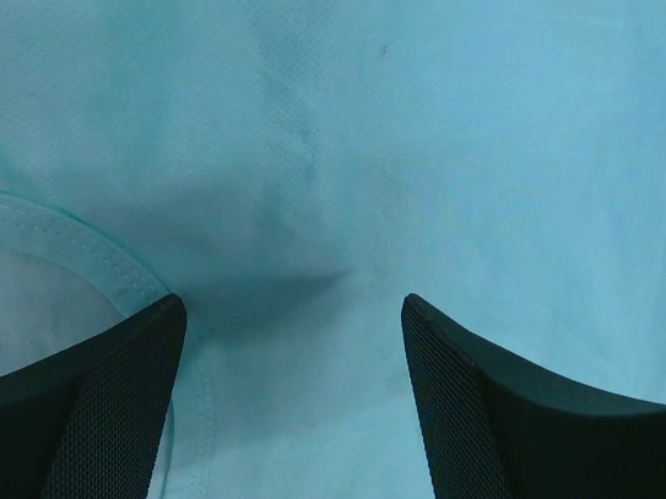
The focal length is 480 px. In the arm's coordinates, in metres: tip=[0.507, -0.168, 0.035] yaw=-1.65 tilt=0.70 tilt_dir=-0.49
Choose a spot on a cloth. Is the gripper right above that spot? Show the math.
Cloth: pixel (291, 136)
Going straight down, the gripper lands at: (278, 291)
Offset right in the picture ≈ 0.005 m
Offset up in the picture ≈ 0.051 m
Picture right, in the arm's axes = (cos(yaw), sin(yaw)) = (cos(-1.65), sin(-1.65)) = (-0.079, -0.997)
Picture up, in the arm's axes = (-sin(yaw), cos(yaw)) = (0.997, -0.079)
Move = offset right × picture right + offset up × picture up = 0.005 × (-0.079, -0.997) + 0.051 × (0.997, -0.079) = (0.050, -0.009) m
Target = tip + move = (0.507, -0.168) + (0.050, -0.009) = (0.557, -0.177) m
Distance to move = √(0.050² + (-0.009)²) = 0.051 m
Lined up (within 0.02 m)? 0.051 ≥ 0.02, so no
